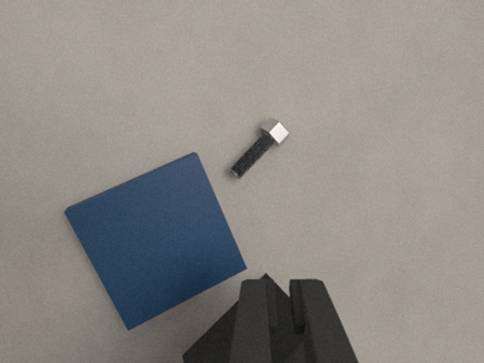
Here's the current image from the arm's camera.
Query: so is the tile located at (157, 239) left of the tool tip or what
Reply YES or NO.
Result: YES
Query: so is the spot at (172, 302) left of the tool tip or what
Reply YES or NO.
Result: YES
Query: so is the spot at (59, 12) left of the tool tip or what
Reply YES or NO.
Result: YES
